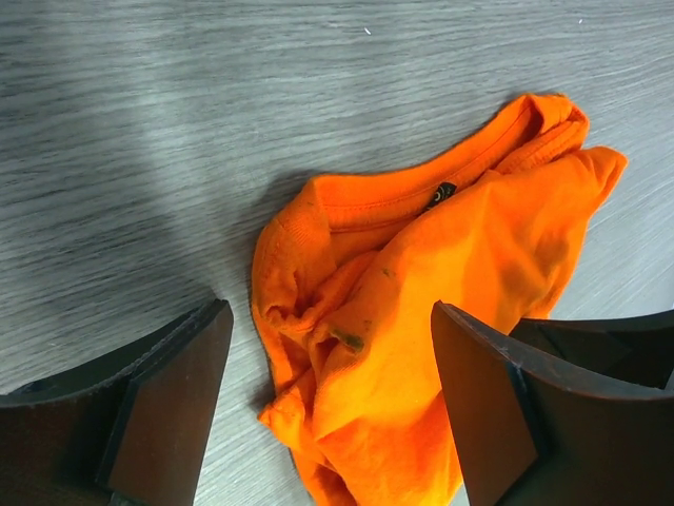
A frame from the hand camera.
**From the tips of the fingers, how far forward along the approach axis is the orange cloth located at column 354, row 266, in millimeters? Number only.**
22

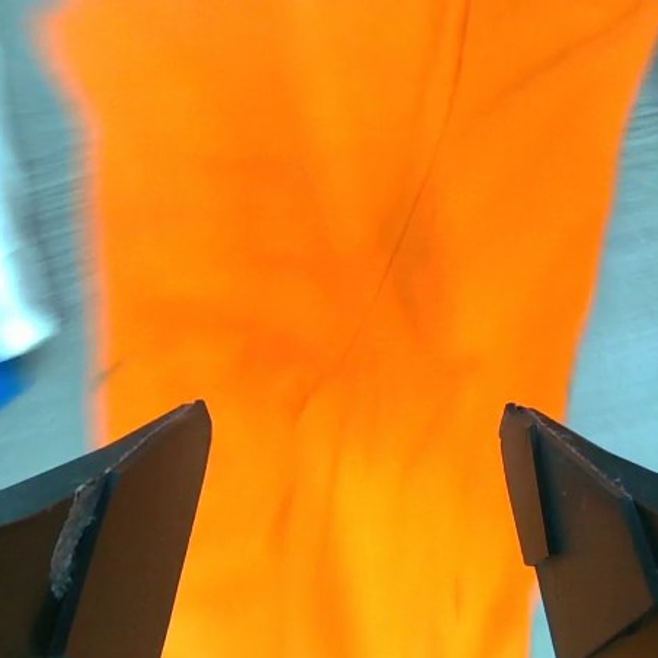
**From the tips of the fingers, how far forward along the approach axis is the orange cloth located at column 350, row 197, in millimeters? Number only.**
100

